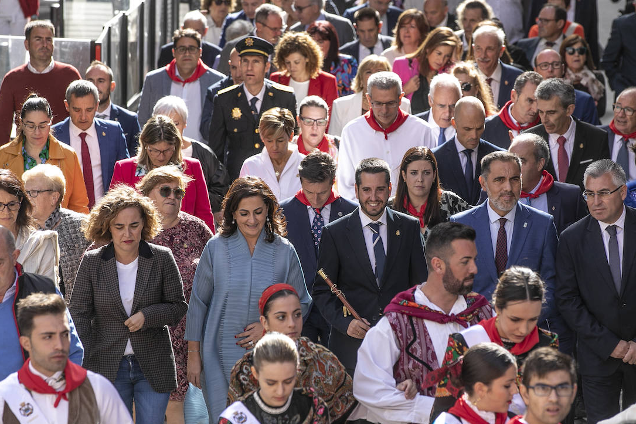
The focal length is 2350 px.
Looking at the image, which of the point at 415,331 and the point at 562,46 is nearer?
the point at 415,331

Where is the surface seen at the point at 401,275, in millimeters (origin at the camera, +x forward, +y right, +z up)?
(14480, 516, -393)

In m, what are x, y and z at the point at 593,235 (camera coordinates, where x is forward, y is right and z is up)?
(14.38, 1.68, -0.14)

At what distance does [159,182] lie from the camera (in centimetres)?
1516

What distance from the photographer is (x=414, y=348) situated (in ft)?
39.7

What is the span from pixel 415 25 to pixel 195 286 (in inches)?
398

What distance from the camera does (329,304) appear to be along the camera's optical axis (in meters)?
14.3

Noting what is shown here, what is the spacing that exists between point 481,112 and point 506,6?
45.1ft

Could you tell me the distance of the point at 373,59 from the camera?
68.5ft

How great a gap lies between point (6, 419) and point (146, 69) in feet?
65.8

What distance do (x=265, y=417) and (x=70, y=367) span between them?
3.35 ft

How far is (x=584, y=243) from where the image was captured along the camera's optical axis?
14.4 meters

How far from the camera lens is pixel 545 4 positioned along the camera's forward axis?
90.0ft

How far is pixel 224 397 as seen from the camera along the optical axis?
1414 cm

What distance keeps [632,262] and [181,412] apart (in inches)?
120

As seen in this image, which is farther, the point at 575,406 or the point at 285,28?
the point at 285,28

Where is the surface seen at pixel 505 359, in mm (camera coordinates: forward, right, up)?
(10383, 828, -650)

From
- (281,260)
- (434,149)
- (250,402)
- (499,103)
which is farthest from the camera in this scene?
(499,103)

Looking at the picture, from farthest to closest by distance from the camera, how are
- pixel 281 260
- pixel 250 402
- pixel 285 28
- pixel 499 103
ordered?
pixel 285 28, pixel 499 103, pixel 281 260, pixel 250 402

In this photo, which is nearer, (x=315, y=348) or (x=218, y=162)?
(x=315, y=348)

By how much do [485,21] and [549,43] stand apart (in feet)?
8.23

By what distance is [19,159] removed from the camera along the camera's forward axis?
17.6 m

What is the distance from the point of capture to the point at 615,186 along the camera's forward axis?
1423cm
